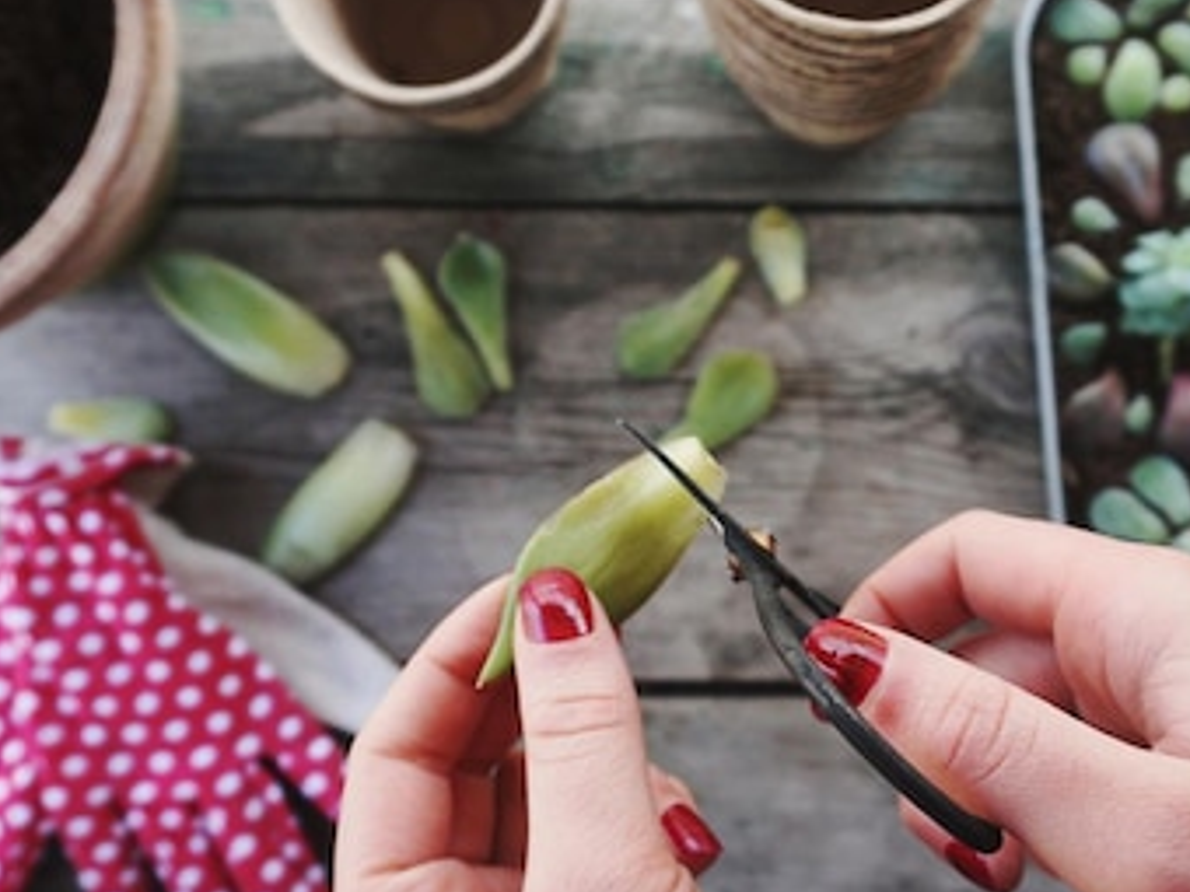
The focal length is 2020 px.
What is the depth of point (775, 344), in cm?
54.4
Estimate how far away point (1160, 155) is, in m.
0.535
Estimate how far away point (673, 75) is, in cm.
55.1
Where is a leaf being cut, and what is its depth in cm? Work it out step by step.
Location: (617, 536)
Endpoints: (477, 676), (712, 456)
Apparent size = √((712 - 477)² + (676 - 456)²) = 322 px
Physical size ≈ 6.9 cm
Distance from the camera = focal length × physical size / apparent size = 2020 × 6.9 / 322 = 43.3 cm
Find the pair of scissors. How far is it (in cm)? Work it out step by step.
Location: (785, 641)
Endpoints: (624, 421), (978, 851)
Apparent size = √((978 - 624)² + (851 - 421)²) = 557 px
Physical size ≈ 11.1 cm
Distance from the camera = focal length × physical size / apparent size = 2020 × 11.1 / 557 = 40.3 cm
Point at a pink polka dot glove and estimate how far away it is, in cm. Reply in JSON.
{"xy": [64, 767], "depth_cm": 51.4}
